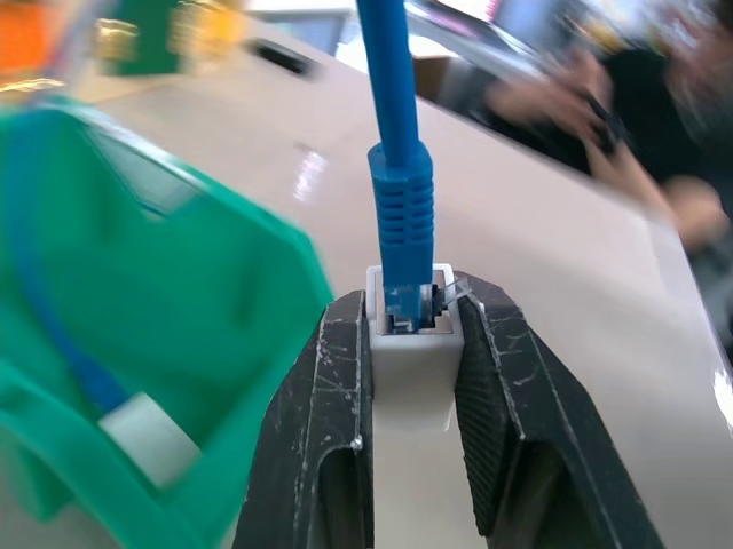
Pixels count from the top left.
[INFO] sensor-to-spot at <551, 373> distance: 6.4 cm
[INFO] distance camera to the spot at <403, 140>: 7.2 cm
[INFO] the white coupler located at <411, 356> → the spot at <467, 351> length: 1.0 cm
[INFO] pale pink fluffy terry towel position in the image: not found
